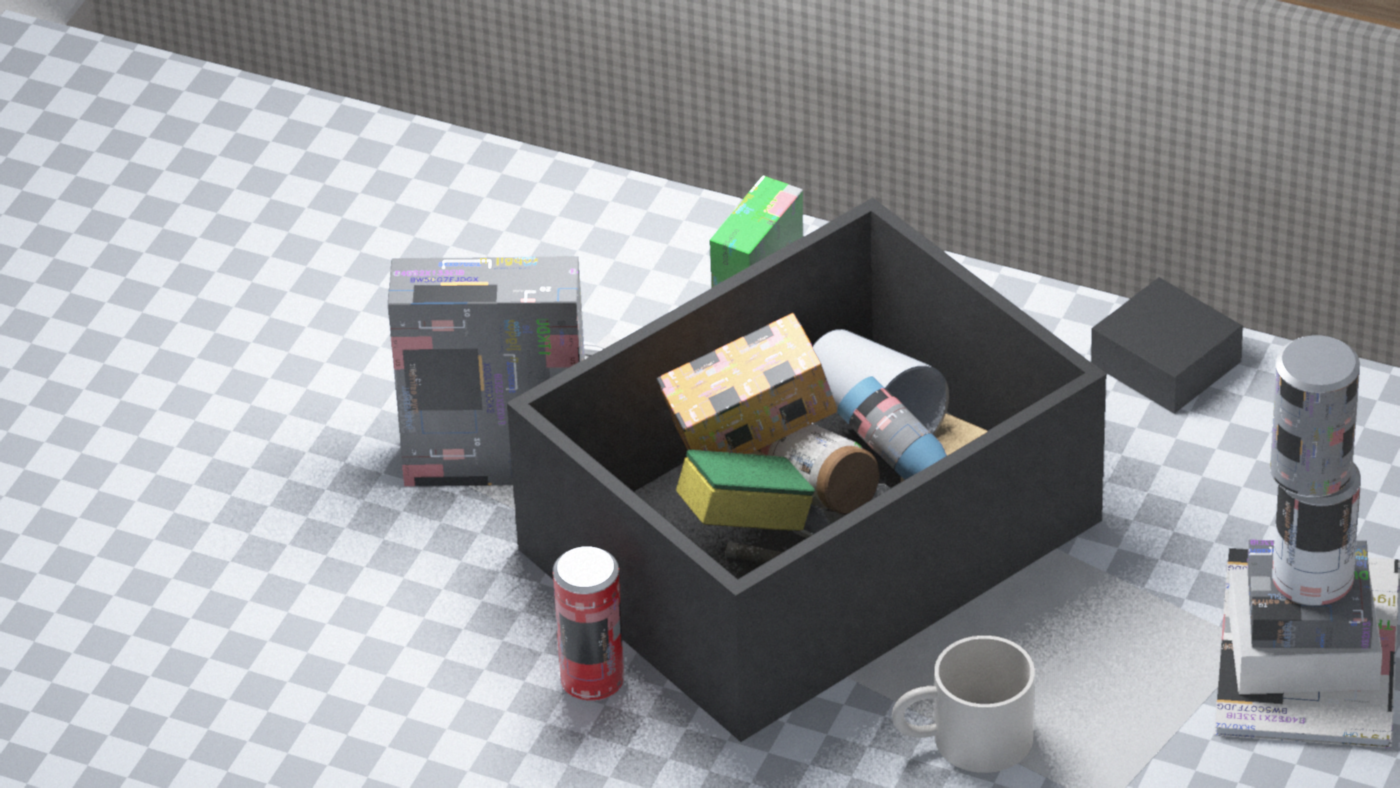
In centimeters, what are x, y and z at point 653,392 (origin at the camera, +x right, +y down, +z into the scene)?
(-4.0, -0.1, 448.7)

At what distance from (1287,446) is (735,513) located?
470mm

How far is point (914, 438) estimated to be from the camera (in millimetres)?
4391

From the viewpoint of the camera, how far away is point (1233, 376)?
4.63 meters

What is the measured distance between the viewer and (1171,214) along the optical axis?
191.17 inches

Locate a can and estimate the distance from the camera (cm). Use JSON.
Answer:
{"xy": [1316, 544], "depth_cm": 424.5}

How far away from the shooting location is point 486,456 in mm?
4533

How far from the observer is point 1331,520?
4.23 m

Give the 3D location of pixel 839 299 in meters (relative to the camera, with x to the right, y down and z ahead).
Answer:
(0.121, -0.082, 4.589)

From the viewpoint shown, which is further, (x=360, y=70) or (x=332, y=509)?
(x=360, y=70)

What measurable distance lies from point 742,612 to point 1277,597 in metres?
0.45

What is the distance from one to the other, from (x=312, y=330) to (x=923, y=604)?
664mm

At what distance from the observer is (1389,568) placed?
443.6 centimetres

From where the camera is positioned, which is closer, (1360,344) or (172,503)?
(172,503)

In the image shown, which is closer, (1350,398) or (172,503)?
(1350,398)

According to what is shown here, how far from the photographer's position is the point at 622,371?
4.44m

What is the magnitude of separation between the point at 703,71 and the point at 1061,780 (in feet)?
3.20

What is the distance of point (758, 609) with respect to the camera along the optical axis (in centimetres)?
424.0
